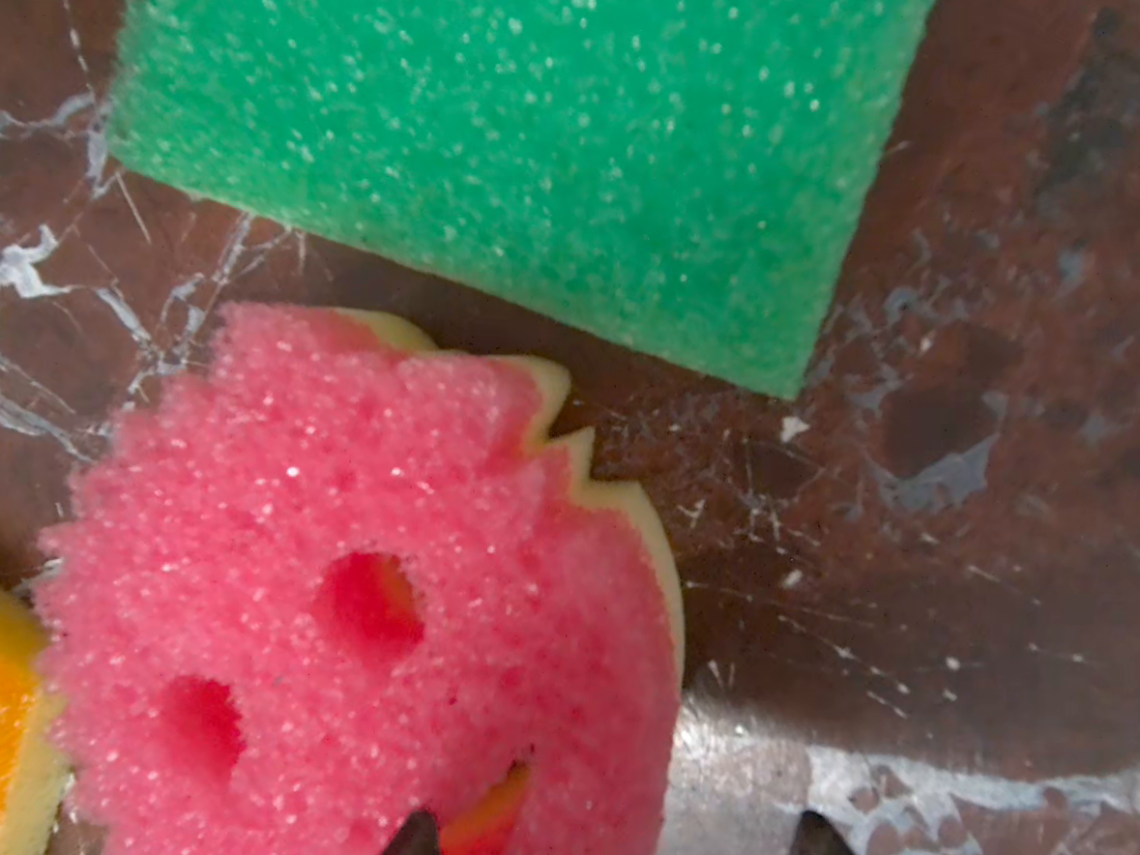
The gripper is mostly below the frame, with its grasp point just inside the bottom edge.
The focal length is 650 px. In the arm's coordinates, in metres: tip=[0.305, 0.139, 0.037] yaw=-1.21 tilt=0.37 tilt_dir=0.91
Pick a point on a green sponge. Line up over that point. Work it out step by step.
Green sponge: pixel (570, 93)
Where the gripper would land: (646, 724)
Error right in the picture: about -0.008 m
Error up in the picture: about 0.098 m
Picture right, in the arm's axes = (cos(yaw), sin(yaw)) = (cos(-1.21), sin(-1.21)) = (0.353, -0.936)
Picture up, in the arm's axes = (-sin(yaw), cos(yaw)) = (0.936, 0.353)
Move = error right * picture right + error up * picture up = -0.008 * (0.353, -0.936) + 0.098 * (0.936, 0.353) = (0.089, 0.042) m
Target = tip + move = (0.305, 0.139) + (0.089, 0.042) = (0.394, 0.181) m
Distance to move = sqrt(0.089^2 + 0.042^2) = 0.098 m
Lined up before moving (within 0.02 m)? 0.098 >= 0.02, so no
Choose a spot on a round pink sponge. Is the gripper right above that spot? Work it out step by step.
Round pink sponge: pixel (299, 556)
Where the gripper would land: (646, 724)
Error right in the picture: about -0.041 m
Error up in the picture: about 0.040 m
Picture right, in the arm's axes = (cos(yaw), sin(yaw)) = (cos(-1.21), sin(-1.21)) = (0.353, -0.936)
Picture up, in the arm's axes = (-sin(yaw), cos(yaw)) = (0.936, 0.353)
Move = error right * picture right + error up * picture up = -0.041 * (0.353, -0.936) + 0.040 * (0.936, 0.353) = (0.023, 0.052) m
Target = tip + move = (0.305, 0.139) + (0.023, 0.052) = (0.328, 0.191) m
Distance to move = sqrt(0.023^2 + 0.052^2) = 0.057 m
Lined up (within 0.02 m)? 0.057 >= 0.02, so no
